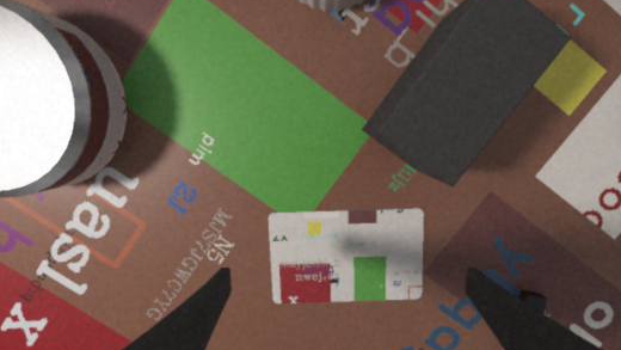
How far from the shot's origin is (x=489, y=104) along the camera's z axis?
11.7 cm

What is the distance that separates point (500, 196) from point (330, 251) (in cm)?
10.0

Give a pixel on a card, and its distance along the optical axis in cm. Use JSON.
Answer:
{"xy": [346, 255], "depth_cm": 18.1}

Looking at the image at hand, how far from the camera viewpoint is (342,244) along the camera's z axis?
7.09 inches

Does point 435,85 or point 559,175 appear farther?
point 559,175

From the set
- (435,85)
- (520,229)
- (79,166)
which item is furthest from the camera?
(520,229)

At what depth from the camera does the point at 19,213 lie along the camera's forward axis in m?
0.184

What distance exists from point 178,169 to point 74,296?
0.320 ft

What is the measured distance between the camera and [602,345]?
0.186m

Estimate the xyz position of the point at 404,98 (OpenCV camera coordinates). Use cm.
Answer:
(3.5, -2.8, 11.8)

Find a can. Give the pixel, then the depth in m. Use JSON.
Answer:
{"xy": [24, 98], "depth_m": 0.139}

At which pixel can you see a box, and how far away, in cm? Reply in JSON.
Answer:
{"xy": [466, 81], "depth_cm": 11.6}

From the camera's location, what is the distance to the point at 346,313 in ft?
0.615

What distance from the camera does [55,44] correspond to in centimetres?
13.7

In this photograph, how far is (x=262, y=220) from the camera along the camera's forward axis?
0.180 metres

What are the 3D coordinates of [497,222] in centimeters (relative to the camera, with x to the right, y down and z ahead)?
(10.5, 2.7, 17.7)

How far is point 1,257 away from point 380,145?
0.718 feet

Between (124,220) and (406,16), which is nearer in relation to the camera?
(406,16)

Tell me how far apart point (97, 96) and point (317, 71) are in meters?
0.101

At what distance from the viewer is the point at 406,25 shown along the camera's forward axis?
0.163m
